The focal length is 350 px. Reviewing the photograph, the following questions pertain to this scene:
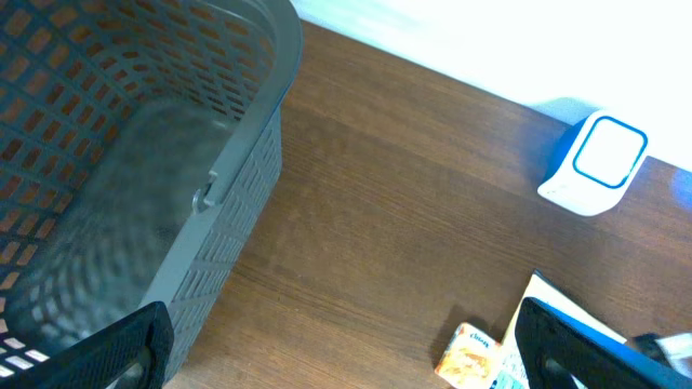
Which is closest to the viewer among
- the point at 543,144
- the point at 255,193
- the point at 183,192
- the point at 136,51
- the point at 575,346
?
the point at 575,346

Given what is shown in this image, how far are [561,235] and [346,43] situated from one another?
45.7cm

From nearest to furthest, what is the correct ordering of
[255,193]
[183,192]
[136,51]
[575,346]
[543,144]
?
1. [575,346]
2. [255,193]
3. [136,51]
4. [183,192]
5. [543,144]

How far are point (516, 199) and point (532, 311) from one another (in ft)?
1.62

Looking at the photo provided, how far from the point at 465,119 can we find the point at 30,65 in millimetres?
551

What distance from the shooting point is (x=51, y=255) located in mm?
457

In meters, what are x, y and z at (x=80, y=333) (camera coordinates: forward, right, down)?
(0.439, -0.336, 0.174)

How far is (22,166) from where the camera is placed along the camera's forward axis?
0.38 metres

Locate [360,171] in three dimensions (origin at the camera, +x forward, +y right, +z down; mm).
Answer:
(536, 22, -38)

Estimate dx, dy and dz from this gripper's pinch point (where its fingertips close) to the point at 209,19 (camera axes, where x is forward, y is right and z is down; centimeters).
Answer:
(23.0, -12.7, -19.8)

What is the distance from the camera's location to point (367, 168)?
1.764ft

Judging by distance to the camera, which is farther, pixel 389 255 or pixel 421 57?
pixel 421 57

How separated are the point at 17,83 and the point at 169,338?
397 millimetres

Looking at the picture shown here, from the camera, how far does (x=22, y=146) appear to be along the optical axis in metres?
0.37

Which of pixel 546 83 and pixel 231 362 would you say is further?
pixel 546 83

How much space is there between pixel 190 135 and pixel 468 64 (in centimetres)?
43.9

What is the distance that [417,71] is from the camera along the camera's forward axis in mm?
584

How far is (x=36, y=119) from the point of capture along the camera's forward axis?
0.38 meters

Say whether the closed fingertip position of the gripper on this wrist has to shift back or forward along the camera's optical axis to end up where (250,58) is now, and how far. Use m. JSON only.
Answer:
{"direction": "forward", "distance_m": 0.257}

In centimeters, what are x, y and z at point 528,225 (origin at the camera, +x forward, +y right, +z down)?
(52.3, 27.2, 4.4)

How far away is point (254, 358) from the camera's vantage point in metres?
0.46

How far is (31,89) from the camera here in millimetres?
357

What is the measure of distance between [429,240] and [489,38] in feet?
0.98

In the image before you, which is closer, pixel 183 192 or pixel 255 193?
pixel 255 193

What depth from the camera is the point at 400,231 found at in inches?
20.23

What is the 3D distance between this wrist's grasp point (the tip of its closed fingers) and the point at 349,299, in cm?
40.6

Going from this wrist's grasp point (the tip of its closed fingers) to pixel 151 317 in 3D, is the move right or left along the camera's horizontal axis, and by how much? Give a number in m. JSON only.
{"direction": "left", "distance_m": 0.048}
